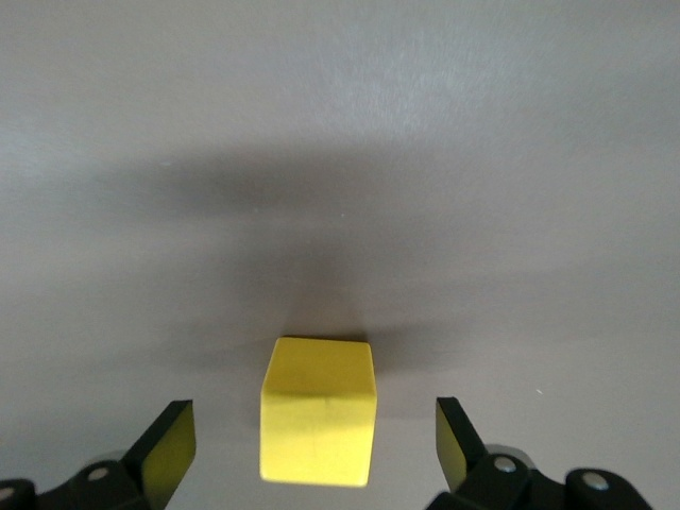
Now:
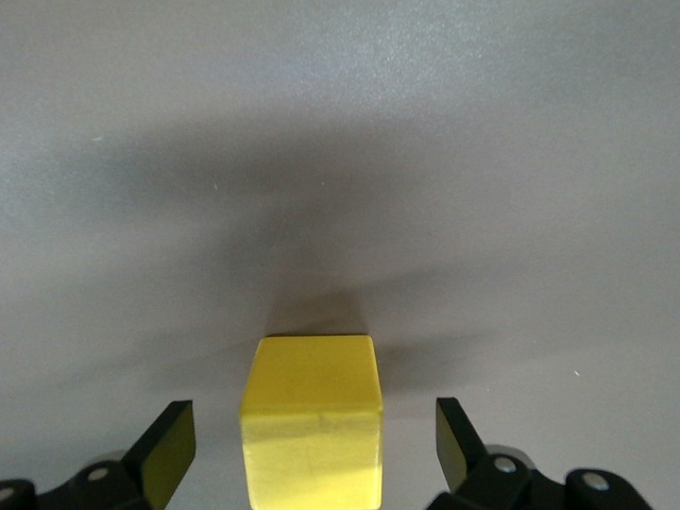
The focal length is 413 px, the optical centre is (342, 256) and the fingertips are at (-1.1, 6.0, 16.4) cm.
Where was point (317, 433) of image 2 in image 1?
[323, 416]
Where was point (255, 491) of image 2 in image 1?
[265, 461]
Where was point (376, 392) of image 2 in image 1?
[373, 387]
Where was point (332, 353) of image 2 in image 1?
[337, 354]
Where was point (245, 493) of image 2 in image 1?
[257, 464]
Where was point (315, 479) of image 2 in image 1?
[316, 455]
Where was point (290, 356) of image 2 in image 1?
[302, 354]
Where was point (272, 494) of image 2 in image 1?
[279, 465]
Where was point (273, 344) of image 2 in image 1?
[288, 343]
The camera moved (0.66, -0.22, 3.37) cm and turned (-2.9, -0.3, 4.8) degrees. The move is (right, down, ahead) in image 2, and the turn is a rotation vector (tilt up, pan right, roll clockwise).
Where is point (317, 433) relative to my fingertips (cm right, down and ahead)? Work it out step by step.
Match in image 1: (323, 416)
Lens distortion: small
With the camera's turn undone = (323, 416) rotated by (2.9, 0.3, -4.8) degrees = (338, 393)
Disparity in y = 393 − 433 = -40 px
Pixels from centre = 393 − 256 = 137 px
Depth = (focal length × move down − pixels from centre × move ahead) ÷ disparity = (413 × (-0.22) − 137 × 3.37) ÷ (-40) = (-90.86 − 461.69) ÷ (-40) = -552.55 ÷ (-40) = 13.8 cm
Right of the camera = (x − centre x) × depth ÷ focal length = (317 − 342) × 13.8 ÷ 413 = -0.8 cm
Down from the camera = (y − centre y) × depth ÷ focal length = (433 − 256) × 13.8 ÷ 413 = 5.9 cm
From the fingertips = (right, down, depth) − fingertips = (-0.8, 5.9, 13.8) − (-1.1, 6.0, 16.4) = (0.3, -0.1, -2.6) cm
Is that point where the fingertips would close? maybe
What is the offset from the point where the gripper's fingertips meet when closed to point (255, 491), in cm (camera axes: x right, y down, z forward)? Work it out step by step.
Match in image 1: (265, 461)
Lens distortion: small
With the camera's turn undone = (265, 461) rotated by (2.9, 0.3, -4.8) degrees = (285, 441)
Disparity in y = 441 − 491 = -50 px
Pixels from centre = 441 − 256 = 185 px
Depth = (focal length × move down − pixels from centre × move ahead) ÷ disparity = (413 × (-0.22) − 185 × 3.37) ÷ (-50) = (-90.86 − 623.45) ÷ (-50) = -714.31 ÷ (-50) = 14.3 cm
Right of the camera = (x − centre x) × depth ÷ focal length = (255 − 342) × 14.3 ÷ 413 = -3.0 cm
Down from the camera = (y − centre y) × depth ÷ focal length = (491 − 256) × 14.3 ÷ 413 = 8.1 cm
From the fingertips = (right, down, depth) − fingertips = (-3.0, 8.1, 14.3) − (-1.1, 6.0, 16.4) = (-1.9, 2.1, -2.1) cm
Is that point where the fingertips would close? no
